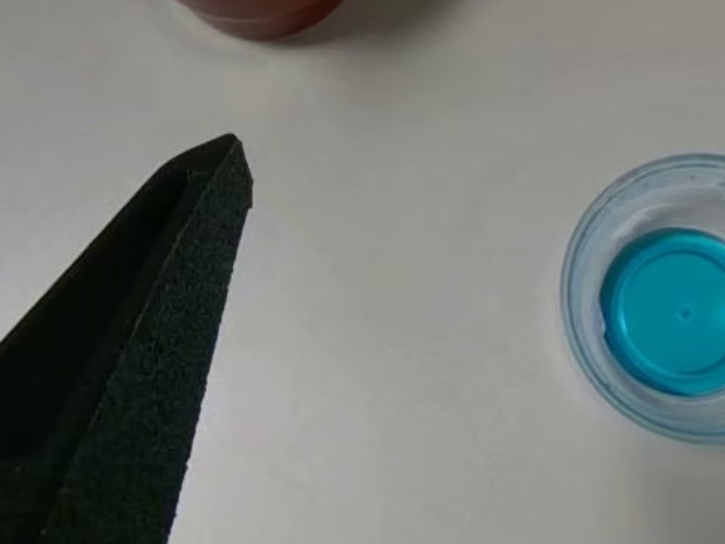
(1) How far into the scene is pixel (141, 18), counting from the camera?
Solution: Looks like 368 millimetres.
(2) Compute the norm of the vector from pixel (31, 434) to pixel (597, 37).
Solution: It's about 299 millimetres.
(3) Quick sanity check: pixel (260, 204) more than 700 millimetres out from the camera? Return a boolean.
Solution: False
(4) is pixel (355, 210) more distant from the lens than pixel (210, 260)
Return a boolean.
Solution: True
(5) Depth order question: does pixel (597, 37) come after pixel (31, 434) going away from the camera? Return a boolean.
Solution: True
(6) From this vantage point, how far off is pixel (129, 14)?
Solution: About 369 millimetres.
